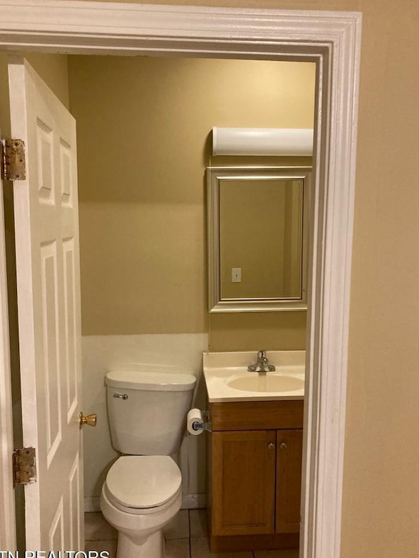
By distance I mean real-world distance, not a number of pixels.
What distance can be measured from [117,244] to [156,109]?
27.3 inches

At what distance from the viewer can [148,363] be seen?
94.7 inches

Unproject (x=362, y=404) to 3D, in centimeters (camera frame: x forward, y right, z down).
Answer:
(98, 33, 27)

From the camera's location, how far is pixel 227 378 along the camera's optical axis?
7.49ft

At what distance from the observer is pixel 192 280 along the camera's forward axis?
2.37m

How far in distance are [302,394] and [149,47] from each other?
1593 mm

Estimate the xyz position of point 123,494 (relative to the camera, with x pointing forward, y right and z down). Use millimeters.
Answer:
(1907, -362, 908)

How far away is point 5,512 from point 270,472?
1392mm

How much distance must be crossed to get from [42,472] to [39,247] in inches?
20.9

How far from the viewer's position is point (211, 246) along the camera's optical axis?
232 centimetres

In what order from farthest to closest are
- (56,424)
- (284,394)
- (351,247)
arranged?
(284,394)
(56,424)
(351,247)

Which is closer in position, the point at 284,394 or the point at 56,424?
the point at 56,424

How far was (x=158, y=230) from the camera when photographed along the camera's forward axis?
2.32 m

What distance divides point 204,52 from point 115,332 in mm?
1711

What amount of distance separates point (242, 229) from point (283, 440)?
3.41 ft

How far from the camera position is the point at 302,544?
105 cm

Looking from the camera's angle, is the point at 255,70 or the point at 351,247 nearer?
the point at 351,247

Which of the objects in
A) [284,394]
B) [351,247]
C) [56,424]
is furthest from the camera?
[284,394]

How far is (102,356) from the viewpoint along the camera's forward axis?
2397 mm

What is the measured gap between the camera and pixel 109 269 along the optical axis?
2333 millimetres

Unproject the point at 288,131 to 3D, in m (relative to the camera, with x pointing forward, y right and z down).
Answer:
(2.25, 0.39, -0.73)

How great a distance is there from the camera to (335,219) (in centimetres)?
92
